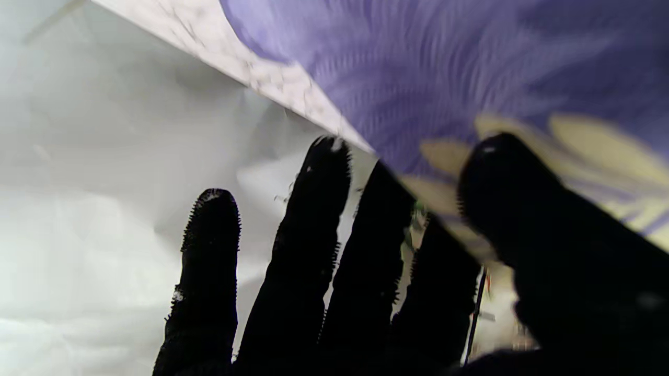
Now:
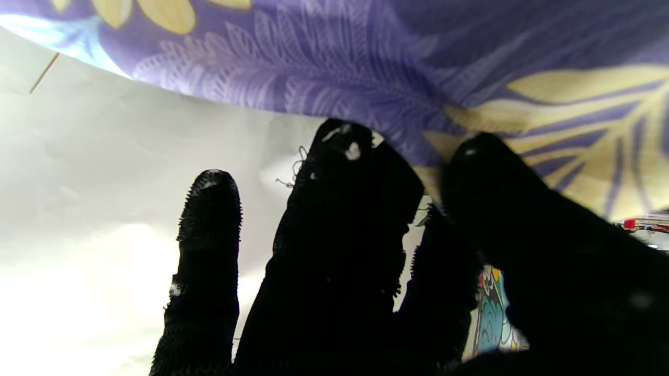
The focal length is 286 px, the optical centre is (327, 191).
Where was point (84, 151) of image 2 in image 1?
[69, 115]
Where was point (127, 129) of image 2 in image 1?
[118, 102]
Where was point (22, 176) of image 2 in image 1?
out of view
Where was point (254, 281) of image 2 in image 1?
hidden
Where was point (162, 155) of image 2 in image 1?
[148, 135]
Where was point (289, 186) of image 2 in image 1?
[266, 189]
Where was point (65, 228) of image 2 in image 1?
[31, 189]
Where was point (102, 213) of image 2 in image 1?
[74, 180]
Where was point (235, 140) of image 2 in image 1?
[223, 134]
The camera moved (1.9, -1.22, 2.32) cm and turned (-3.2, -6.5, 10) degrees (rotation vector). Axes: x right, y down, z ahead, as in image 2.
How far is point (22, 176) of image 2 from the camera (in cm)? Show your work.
Same point in image 1: out of view, so can't triangulate
Depth ≈ 37.4 cm
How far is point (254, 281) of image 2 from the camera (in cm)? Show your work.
Same point in image 1: hidden, so can't triangulate
Depth ≈ 61.3 cm
